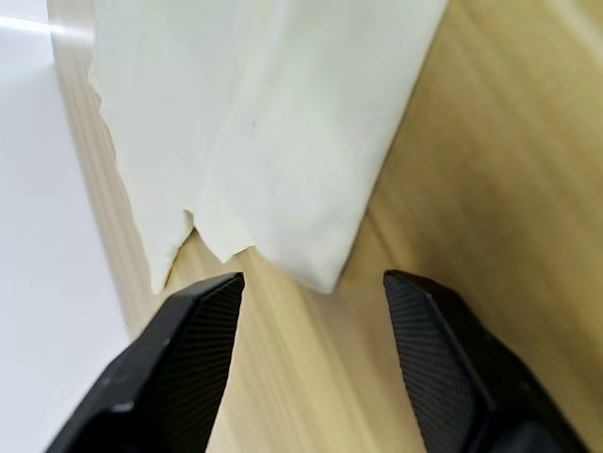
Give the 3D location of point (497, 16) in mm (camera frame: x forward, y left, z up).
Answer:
(71, -49, 58)

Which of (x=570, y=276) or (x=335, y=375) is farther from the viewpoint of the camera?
(x=335, y=375)

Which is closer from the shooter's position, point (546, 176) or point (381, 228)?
point (546, 176)

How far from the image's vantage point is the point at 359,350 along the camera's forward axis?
0.382ft

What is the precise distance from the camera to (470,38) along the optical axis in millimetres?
74

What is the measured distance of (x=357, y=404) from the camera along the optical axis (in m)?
0.122

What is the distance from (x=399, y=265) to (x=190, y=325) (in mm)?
67

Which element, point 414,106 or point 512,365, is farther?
point 414,106

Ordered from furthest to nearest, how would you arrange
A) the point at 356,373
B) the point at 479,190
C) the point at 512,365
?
1. the point at 356,373
2. the point at 479,190
3. the point at 512,365

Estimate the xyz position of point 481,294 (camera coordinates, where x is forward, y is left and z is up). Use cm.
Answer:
(8.1, -5.0, -1.4)

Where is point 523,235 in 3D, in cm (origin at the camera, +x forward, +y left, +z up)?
(7.4, -5.6, 0.3)

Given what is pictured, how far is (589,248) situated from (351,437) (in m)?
0.113

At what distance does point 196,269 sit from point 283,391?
0.115 meters

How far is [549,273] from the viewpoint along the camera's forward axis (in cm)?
7.1

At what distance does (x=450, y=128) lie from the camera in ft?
0.260

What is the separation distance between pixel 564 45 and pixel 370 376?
11.6cm

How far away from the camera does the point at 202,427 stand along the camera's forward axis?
0.069 metres

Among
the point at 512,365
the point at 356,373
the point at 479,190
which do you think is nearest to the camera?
the point at 512,365

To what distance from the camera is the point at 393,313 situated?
0.293 feet

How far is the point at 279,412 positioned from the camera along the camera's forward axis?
16.8cm

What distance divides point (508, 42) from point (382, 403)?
122 millimetres

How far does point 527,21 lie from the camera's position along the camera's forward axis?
69 mm

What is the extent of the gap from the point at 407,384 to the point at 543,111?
79 mm
